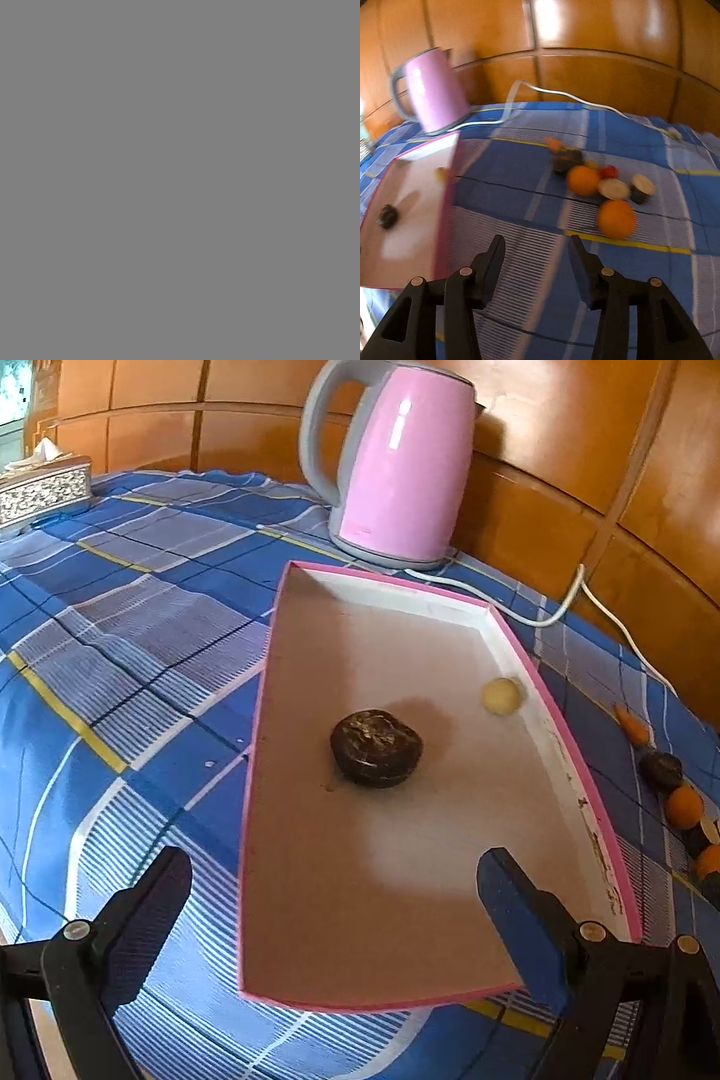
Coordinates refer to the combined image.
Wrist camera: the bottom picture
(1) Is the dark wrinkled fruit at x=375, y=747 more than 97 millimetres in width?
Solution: no
